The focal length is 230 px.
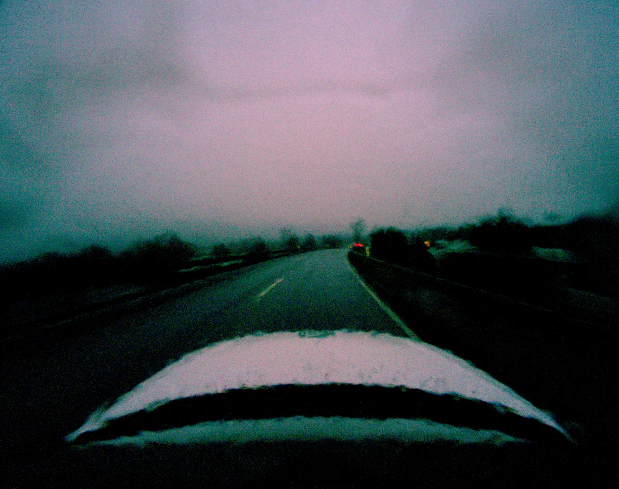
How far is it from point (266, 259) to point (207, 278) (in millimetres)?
9900

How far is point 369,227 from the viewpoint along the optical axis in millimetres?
13529

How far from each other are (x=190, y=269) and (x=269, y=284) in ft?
21.6

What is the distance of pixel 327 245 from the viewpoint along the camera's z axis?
204 feet

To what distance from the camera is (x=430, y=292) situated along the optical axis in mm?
6078

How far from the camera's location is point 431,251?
39992 millimetres

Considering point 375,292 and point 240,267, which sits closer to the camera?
point 375,292

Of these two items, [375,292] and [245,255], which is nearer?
[375,292]

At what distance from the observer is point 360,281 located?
30.2 ft

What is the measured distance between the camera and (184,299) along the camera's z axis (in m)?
6.27

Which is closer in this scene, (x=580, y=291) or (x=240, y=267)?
(x=580, y=291)

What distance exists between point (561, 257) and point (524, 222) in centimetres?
1971

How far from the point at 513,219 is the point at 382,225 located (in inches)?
1069

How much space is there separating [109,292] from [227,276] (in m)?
7.82

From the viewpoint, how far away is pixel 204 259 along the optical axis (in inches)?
452

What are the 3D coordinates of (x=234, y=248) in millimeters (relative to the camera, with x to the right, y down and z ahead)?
(-5061, 320, 14774)

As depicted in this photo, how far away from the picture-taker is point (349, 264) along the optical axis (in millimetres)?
15391

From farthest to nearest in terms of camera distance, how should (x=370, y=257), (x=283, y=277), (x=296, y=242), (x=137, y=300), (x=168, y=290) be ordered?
1. (x=296, y=242)
2. (x=370, y=257)
3. (x=283, y=277)
4. (x=168, y=290)
5. (x=137, y=300)

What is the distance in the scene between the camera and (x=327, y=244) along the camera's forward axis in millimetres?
62260

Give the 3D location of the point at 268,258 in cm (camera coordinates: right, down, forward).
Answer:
(-453, 150, 2289)

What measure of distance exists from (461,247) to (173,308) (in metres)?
7.45

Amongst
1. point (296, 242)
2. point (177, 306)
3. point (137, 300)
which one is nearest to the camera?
point (177, 306)

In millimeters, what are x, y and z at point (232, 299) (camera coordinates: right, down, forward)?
(-2183, 1480, 6197)
